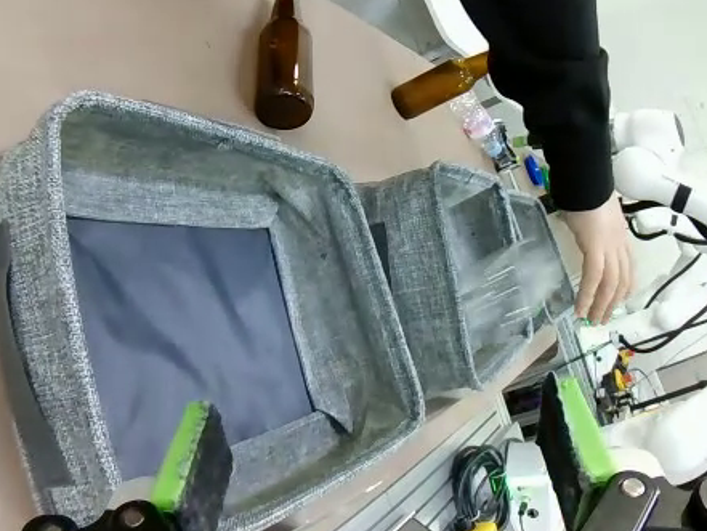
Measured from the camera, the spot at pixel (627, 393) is 220.8 cm away.
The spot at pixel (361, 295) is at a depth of 47.1 cm.
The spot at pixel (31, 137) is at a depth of 24.7 cm.
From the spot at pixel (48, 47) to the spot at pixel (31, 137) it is 13.6 cm.
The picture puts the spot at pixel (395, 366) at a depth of 45.5 cm.
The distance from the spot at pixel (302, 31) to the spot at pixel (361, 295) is 27.8 cm.
